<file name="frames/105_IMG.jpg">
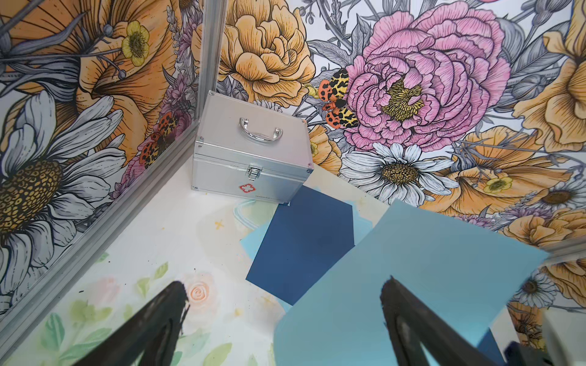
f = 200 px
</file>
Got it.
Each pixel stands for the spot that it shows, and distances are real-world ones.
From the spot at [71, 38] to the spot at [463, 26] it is 24.0 inches.
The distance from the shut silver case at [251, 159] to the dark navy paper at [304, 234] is 9.6 inches.
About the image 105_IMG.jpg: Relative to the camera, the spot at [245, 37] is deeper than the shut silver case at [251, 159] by 3.1 inches.
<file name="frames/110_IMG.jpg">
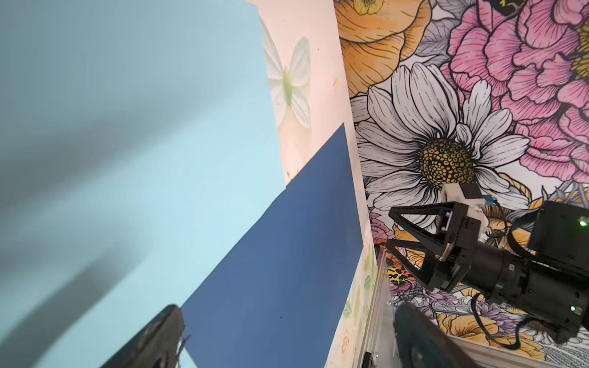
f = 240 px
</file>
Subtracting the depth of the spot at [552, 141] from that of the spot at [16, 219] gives -10.4 inches.
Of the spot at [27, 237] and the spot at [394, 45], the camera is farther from the spot at [394, 45].
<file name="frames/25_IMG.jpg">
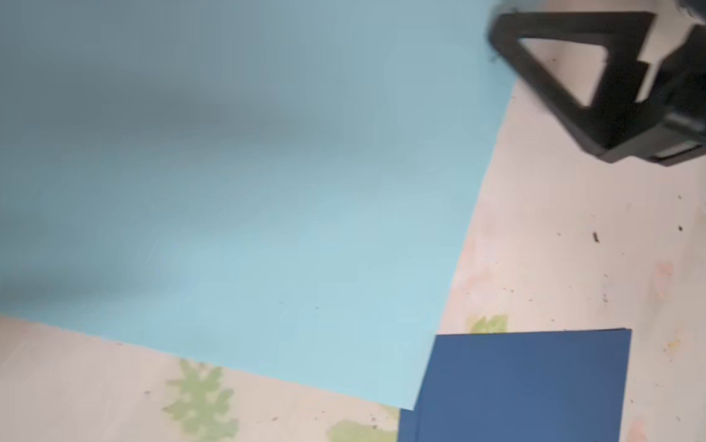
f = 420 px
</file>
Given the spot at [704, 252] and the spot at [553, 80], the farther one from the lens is the spot at [704, 252].
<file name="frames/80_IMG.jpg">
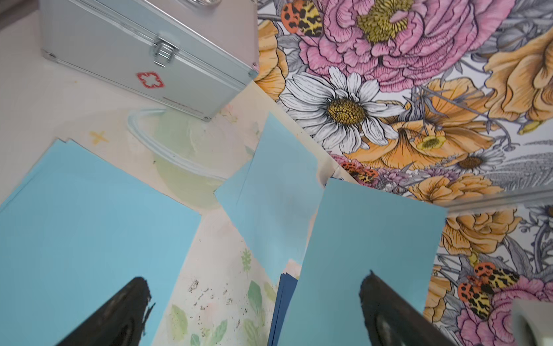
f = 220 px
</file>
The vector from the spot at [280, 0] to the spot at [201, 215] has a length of 15.9 inches.
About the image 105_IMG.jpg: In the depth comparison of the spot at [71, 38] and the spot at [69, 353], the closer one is the spot at [71, 38].
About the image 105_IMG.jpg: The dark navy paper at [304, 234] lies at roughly 21.2 inches from the camera.
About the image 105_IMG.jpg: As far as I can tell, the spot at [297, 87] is 21.6 inches from the camera.
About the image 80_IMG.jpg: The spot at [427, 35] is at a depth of 17.3 inches.
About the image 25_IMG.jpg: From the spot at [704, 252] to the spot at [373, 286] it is 14.7 inches.
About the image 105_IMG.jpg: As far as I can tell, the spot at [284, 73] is 21.0 inches from the camera.
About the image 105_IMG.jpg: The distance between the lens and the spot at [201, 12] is 17.3 inches.
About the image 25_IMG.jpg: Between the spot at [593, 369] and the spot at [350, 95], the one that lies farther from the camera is the spot at [593, 369].
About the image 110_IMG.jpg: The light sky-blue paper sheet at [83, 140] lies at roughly 3.6 inches from the camera.
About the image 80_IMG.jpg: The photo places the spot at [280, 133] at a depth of 23.1 inches.
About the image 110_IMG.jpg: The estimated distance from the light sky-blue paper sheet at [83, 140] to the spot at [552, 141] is 20.0 inches.
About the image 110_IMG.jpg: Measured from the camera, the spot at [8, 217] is 3.0 inches away.
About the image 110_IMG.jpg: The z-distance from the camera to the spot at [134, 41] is 4.2 inches.
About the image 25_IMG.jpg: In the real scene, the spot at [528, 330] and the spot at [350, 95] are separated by 6.5 inches, point to point.
